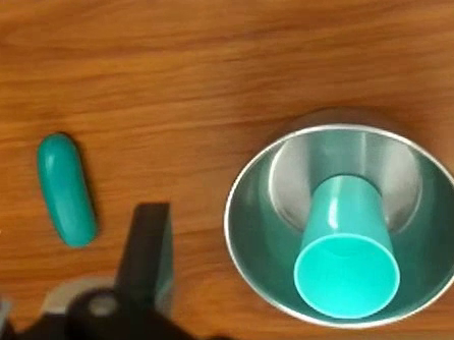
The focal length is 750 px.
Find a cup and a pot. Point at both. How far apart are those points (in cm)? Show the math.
Cup: pixel (347, 268), depth ≈ 35.6 cm
Pot: pixel (254, 247), depth ≈ 39.9 cm
Offset across the image ≈ 4.4 cm
Depth offset = 39.9 - 35.6 = 4.3 cm
Distance = √(offset across the image² + depth offset²) = √(4.4² + 4.3²) = 6.2 cm
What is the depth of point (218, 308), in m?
0.467
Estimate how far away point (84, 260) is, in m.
0.462
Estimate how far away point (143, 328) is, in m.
0.109
